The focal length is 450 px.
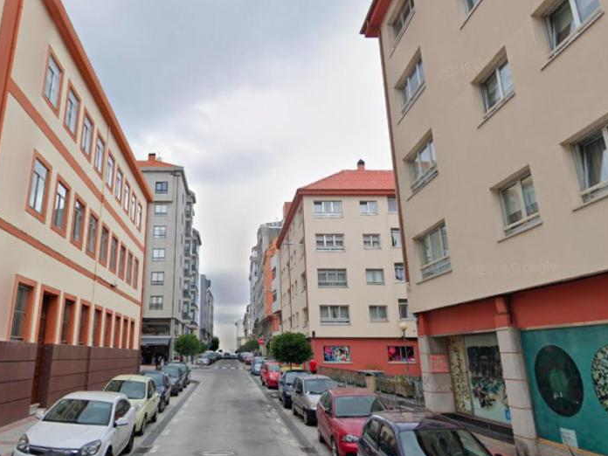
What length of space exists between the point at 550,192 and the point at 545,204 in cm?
28

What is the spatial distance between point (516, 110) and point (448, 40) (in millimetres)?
4226

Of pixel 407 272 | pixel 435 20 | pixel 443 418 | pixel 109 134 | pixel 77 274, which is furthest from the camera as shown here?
pixel 109 134

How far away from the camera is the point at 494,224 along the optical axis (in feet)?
36.5

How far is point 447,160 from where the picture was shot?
1325 cm

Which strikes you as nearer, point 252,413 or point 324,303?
point 252,413

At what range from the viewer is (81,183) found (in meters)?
20.7

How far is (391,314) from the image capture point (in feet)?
122

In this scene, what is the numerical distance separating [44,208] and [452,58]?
48.5 feet

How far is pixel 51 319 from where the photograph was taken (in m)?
17.6

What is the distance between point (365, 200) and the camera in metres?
40.6

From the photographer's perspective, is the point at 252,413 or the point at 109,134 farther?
the point at 109,134

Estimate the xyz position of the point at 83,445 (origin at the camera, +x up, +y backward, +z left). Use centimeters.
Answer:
(-409, -874, 414)

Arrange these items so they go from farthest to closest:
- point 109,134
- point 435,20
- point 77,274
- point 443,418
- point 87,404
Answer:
point 109,134, point 77,274, point 435,20, point 87,404, point 443,418

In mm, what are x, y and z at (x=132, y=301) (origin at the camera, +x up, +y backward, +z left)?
(-5131, -32030, 11886)

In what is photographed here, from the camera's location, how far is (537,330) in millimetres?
9804

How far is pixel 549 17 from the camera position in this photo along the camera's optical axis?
9641 mm

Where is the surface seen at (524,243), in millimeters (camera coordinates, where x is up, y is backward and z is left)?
(-345, -9948, -4991)

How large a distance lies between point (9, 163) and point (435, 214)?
12.9 metres

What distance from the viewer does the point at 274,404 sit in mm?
22668

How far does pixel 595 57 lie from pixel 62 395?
2017cm

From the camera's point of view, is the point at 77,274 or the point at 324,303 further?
the point at 324,303

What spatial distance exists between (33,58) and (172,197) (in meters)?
48.1
